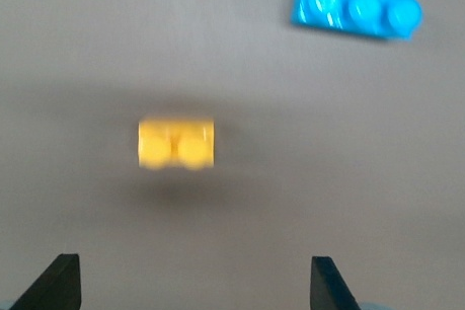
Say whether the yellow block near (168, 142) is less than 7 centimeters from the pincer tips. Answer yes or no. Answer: no
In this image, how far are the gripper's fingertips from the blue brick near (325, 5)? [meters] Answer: 0.221
